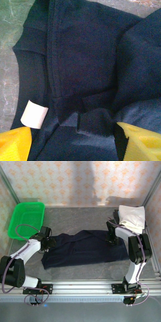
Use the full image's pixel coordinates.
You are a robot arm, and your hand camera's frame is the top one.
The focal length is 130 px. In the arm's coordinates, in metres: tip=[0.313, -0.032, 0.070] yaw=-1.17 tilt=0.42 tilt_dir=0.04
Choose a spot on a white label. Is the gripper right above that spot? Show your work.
White label: pixel (34, 114)
Spot straight below the gripper: (67, 115)
Error right in the image ≈ -0.032 m
Error up in the image ≈ -0.003 m
Image right, in the arm's axes = (cos(yaw), sin(yaw)) = (cos(-1.17), sin(-1.17)) = (0.390, -0.921)
Image up, in the arm's axes = (-sin(yaw), cos(yaw)) = (0.921, 0.390)
Move = error right × image right + error up × image up = -0.032 × (0.390, -0.921) + (-0.003) × (0.921, 0.390) = (-0.015, 0.028) m
Target = tip + move = (0.313, -0.032) + (-0.015, 0.028) = (0.298, -0.004) m
Distance to move = √((-0.015)² + 0.028²) = 0.032 m
Lined up (within 0.02 m)? 0.032 ≥ 0.02, so no
